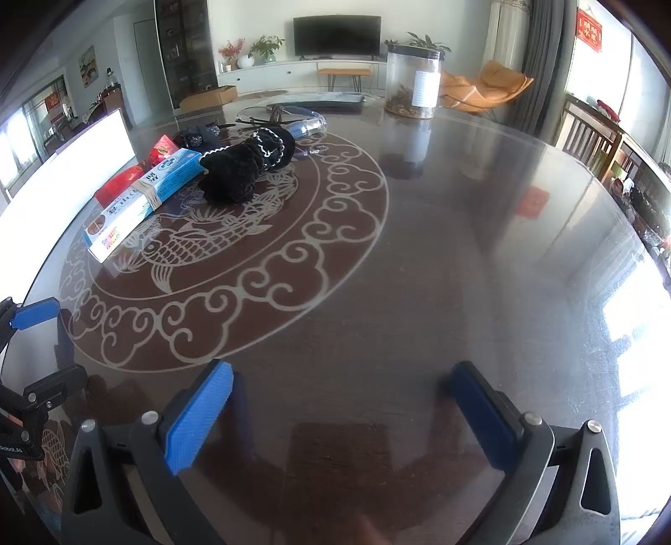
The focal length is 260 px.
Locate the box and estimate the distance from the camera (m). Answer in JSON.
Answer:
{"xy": [142, 197], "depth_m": 0.169}

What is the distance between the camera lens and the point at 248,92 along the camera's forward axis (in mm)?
2170

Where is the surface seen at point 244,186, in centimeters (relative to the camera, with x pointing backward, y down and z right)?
(-17.2, -7.6, -7.1)

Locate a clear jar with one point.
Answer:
(413,86)

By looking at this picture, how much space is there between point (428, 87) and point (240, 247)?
1.140 feet

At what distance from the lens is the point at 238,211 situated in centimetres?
18.1

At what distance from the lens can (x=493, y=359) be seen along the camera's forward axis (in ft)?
0.380

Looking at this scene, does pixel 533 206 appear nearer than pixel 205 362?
No

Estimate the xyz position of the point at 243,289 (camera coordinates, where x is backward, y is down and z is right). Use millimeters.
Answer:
(-140, 1, -55)

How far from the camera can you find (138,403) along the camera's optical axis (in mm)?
98

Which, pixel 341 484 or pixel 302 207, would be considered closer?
pixel 341 484

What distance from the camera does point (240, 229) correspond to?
0.169 m

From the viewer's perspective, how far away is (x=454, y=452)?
9.1 cm

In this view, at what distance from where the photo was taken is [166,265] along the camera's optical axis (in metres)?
0.151

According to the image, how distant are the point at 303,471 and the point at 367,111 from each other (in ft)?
1.384

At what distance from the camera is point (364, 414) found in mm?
103

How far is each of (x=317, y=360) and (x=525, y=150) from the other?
44.1 centimetres

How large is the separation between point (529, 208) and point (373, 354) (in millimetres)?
217

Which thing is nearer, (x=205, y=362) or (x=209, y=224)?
(x=205, y=362)
